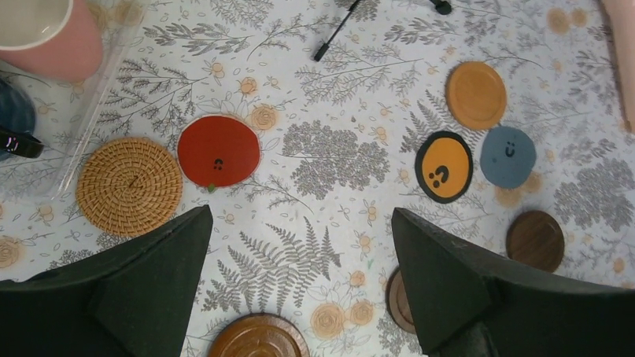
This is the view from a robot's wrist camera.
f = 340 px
Input: Guess how far the red coaster @ (219,144) is from the lens. Report lengths in centimetres.
Output: roughly 36.3 centimeters
Input: What distance lies between the tan wooden coaster @ (260,335) and the tips of the gripper? Report lengths in centimetres.
Output: roughly 25.7 centimeters
Input: In the direction the fingers point, how far is the grey-blue coaster @ (508,148) ahead of the jaws? Report lengths in centimetres.
Output: roughly 23.2 centimeters
Input: How far in front of the tool tip does the woven coaster @ (131,180) sit along the gripper's axis, ignoring sideways offset? Report lengths in centimetres.
Output: roughly 12.9 centimeters
Input: Figure out whether the grey-blue coaster @ (508,148) lies left or right of the hand.
Output: right
